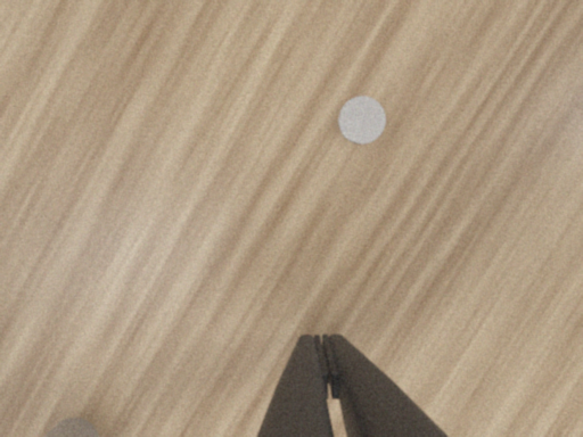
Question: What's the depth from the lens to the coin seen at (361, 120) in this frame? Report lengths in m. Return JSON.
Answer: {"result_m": 0.112}

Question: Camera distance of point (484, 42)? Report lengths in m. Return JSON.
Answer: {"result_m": 0.113}

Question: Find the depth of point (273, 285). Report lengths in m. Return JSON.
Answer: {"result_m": 0.117}

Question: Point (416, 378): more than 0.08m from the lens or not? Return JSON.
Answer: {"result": true}

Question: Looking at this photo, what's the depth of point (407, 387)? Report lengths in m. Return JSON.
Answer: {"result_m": 0.120}

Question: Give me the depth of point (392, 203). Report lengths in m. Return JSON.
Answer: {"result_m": 0.116}

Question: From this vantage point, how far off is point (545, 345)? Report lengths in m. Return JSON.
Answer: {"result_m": 0.120}

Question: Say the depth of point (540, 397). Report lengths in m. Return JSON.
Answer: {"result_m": 0.121}

